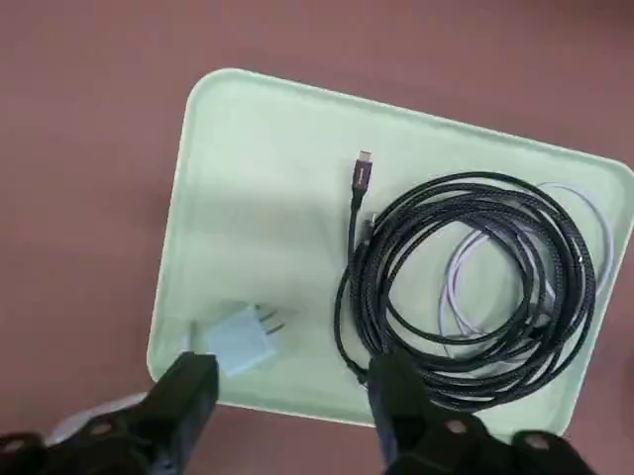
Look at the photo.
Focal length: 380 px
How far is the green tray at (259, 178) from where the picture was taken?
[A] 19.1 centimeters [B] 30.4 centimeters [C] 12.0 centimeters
[B]
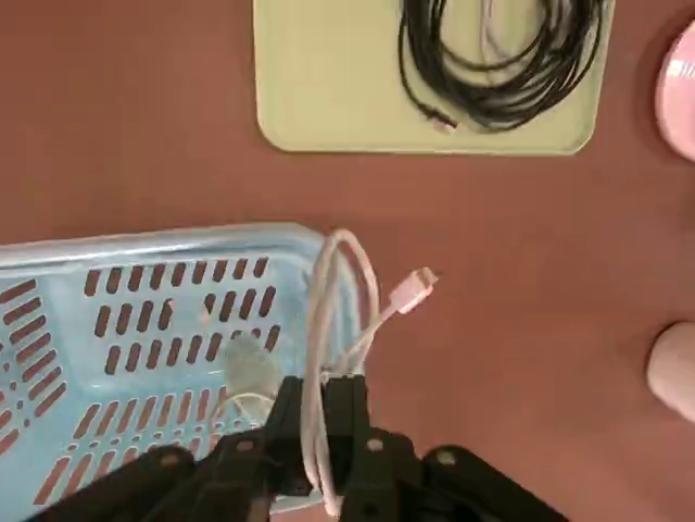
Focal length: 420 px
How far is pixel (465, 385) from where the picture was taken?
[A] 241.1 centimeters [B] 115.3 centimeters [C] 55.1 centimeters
[C]
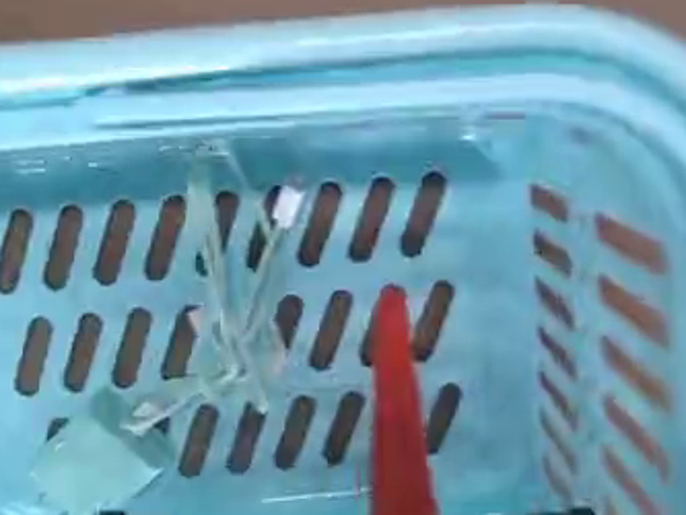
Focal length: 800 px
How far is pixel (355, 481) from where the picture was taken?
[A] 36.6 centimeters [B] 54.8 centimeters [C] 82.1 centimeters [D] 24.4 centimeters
[A]
